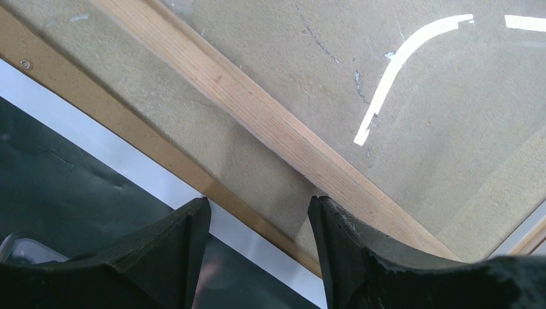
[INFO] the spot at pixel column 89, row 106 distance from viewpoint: 136 millimetres
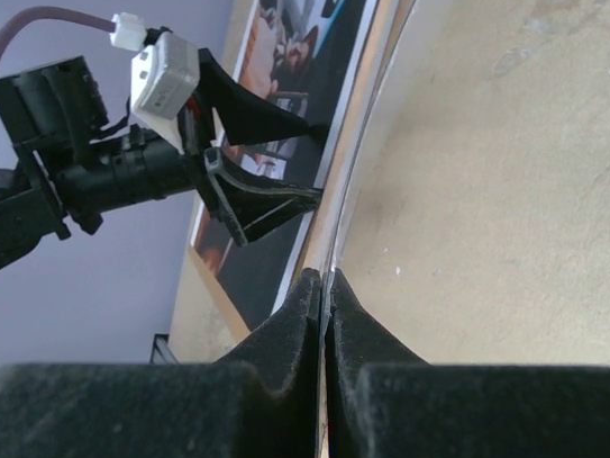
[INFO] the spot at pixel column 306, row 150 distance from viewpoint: 466 millimetres
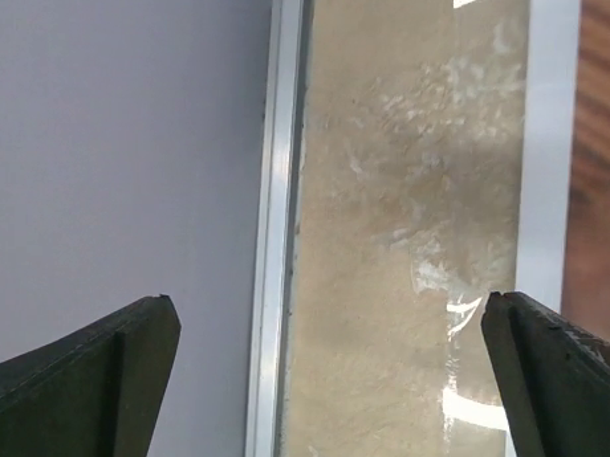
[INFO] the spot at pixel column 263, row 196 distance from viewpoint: 256 millimetres
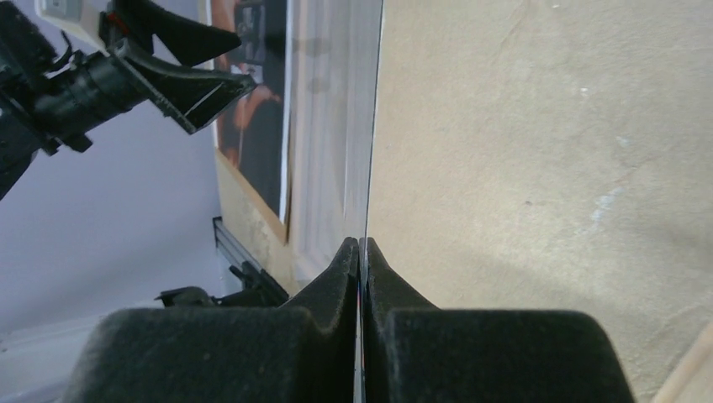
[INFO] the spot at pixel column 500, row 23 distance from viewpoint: 187 millimetres
